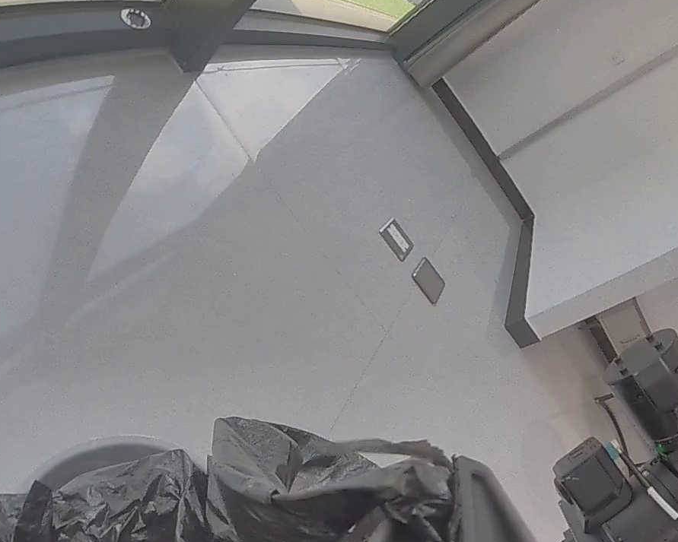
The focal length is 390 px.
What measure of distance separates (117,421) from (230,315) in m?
0.266

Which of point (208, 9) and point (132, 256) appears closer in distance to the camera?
point (132, 256)

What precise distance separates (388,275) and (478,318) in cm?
46.8

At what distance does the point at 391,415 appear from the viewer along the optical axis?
86.1 cm

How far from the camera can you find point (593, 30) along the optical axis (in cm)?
166.7

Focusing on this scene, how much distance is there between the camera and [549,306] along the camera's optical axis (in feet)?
4.488

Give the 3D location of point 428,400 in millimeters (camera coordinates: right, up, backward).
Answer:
(221, -336, -969)

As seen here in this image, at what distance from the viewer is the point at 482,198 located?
6.525 ft

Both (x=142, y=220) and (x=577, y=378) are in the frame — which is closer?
(x=142, y=220)

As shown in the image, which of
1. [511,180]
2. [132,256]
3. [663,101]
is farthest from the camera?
[511,180]

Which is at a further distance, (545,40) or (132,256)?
(545,40)

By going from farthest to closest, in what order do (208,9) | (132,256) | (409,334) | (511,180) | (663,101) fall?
1. (511,180)
2. (663,101)
3. (409,334)
4. (208,9)
5. (132,256)

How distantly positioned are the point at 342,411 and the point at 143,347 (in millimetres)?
393

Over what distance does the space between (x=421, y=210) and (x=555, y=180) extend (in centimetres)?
131.2

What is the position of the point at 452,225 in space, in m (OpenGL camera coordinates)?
(0.454, 0.186, -1.543)

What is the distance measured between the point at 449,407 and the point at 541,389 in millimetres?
700

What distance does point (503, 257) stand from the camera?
180.6 centimetres

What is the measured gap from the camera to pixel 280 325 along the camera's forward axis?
0.780m

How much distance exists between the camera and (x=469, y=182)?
6.365 feet

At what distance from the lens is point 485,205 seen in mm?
1948

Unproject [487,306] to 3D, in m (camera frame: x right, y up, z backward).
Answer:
(0.565, -0.142, -1.437)

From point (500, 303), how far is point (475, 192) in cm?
67.5

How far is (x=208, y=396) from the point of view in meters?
0.622
